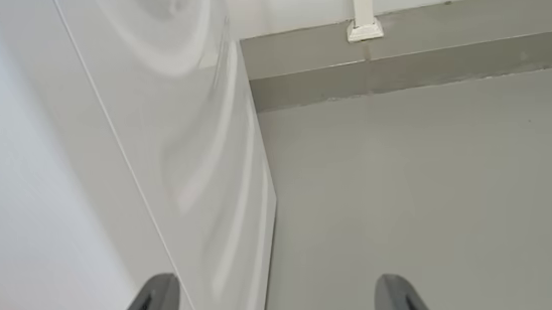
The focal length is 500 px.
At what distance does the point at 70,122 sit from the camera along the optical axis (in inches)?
9.52

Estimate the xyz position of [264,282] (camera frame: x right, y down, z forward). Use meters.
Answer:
(-0.017, 0.166, 0.629)

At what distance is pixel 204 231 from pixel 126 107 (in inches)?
5.80

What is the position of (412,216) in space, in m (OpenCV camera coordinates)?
(0.197, 0.091, 0.726)

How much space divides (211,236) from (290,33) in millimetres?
941

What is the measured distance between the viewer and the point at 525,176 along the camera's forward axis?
0.75m

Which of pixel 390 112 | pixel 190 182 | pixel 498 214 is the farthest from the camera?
pixel 390 112

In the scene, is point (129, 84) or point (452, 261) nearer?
point (129, 84)

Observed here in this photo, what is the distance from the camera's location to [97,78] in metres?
0.28

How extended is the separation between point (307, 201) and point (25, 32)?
0.62 m

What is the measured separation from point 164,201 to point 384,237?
1.424ft

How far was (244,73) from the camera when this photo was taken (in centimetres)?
69.3

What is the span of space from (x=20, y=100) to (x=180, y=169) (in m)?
0.17

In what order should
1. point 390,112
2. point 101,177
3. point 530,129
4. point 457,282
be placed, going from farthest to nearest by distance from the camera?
point 390,112, point 530,129, point 457,282, point 101,177

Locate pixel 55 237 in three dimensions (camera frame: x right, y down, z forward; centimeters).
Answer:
(-11.8, 4.3, 25.7)

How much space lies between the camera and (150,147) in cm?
33.4

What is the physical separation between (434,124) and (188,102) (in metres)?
0.62

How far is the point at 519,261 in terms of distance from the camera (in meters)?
0.61

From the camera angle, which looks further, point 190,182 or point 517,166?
point 517,166

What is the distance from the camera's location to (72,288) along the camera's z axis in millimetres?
278

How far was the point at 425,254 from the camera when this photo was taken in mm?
655

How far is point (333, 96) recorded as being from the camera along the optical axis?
1102 millimetres

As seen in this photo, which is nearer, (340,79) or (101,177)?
(101,177)
